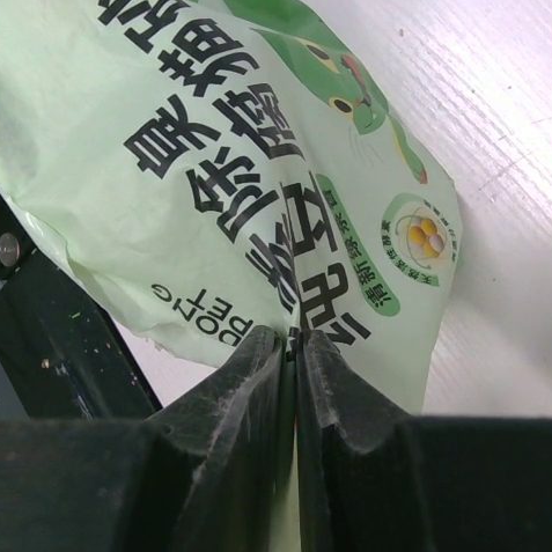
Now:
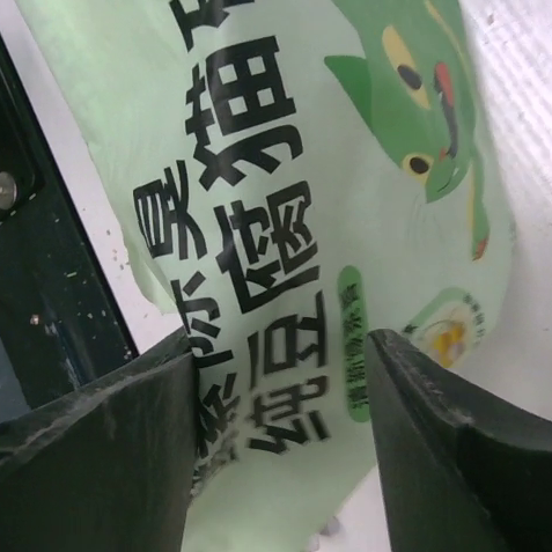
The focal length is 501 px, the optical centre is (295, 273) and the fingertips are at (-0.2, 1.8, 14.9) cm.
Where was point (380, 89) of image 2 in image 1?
[295, 52]
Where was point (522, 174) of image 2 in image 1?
[449, 151]
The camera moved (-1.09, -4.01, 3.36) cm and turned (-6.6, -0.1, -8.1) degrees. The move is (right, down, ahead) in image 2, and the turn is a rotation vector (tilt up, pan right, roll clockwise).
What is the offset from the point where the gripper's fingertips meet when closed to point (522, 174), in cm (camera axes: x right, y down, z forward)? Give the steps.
Same point in image 1: (449, 151)
Lens distortion: small
Corrected for the turn = (449, 151) rotated by (6.6, 0.1, 8.1) degrees = (475, 112)
Shift in y = 112 − 174 = -62 px
Pixels from centre = 112 − 273 = -161 px
Depth = (focal length × move down − pixels from centre × move ahead) / shift = (501 × (-4.01) − (-161) × 3.36) / (-62) = (-2009.01 − (-540.96)) / (-62) = -1468.05 / (-62) = 23.7 cm
Right of the camera = (x − centre x) × depth / focal length = (522 − 295) × 23.7 / 501 = 10.7 cm
Down from the camera = (y − centre y) × depth / focal length = (174 − 273) × 23.7 / 501 = -4.7 cm
Offset = (right, down, depth) − fingertips = (10.7, -4.7, 23.7) − (-0.2, 1.8, 14.9) = (10.9, -6.5, 8.8) cm
Between the fingers? no
